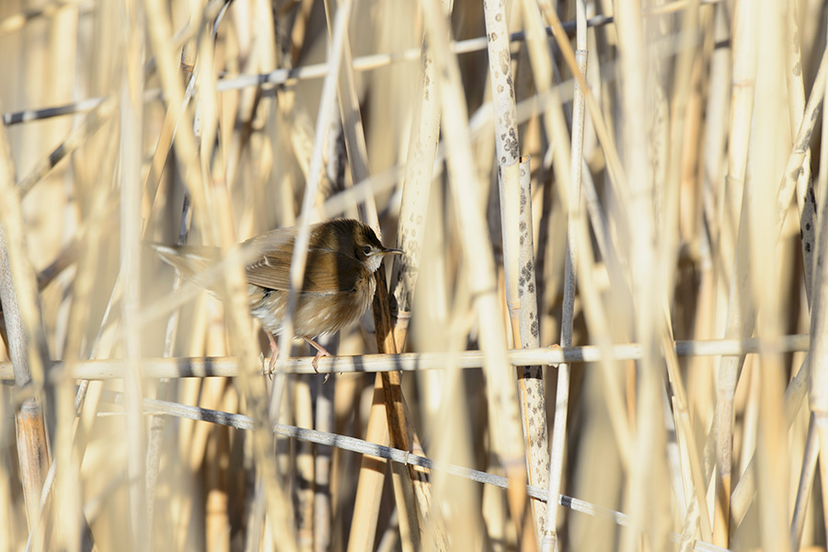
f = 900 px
(1) What is the true length of the small brown bird, not its size in pixels? Tell me briefly.
Solution: 0.14 metres or so.
(2) What's the depth to the broken reed stem at (532, 340)? Tell me briefly.
Solution: Around 0.40 metres.
(3) how far away is the small brown bird at (320, 285) from the broken reed stem at (532, 340)
Tell me briefly.
Solution: They're about 0.16 metres apart.
(4) Could you estimate how far the small brown bird is from the camera? Tell me briefly.
Solution: The depth is 0.51 metres.
